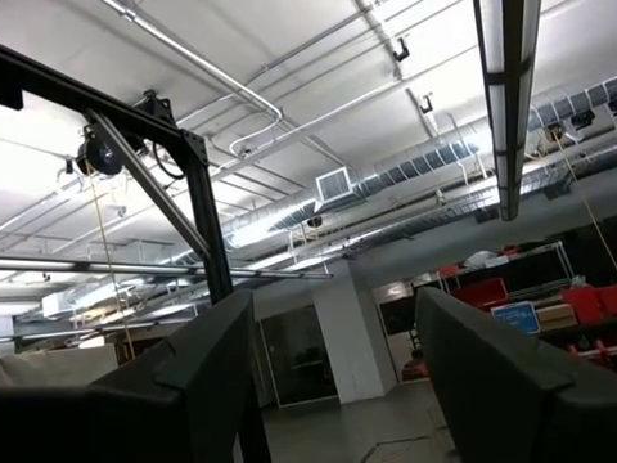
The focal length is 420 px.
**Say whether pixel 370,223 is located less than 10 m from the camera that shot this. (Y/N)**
Y

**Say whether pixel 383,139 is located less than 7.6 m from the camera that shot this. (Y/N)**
Y

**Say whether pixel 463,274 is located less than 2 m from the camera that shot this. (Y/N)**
N

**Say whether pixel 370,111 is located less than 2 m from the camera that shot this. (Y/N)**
N

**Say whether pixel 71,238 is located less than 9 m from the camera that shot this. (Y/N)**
Y

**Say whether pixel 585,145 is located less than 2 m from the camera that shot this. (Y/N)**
N

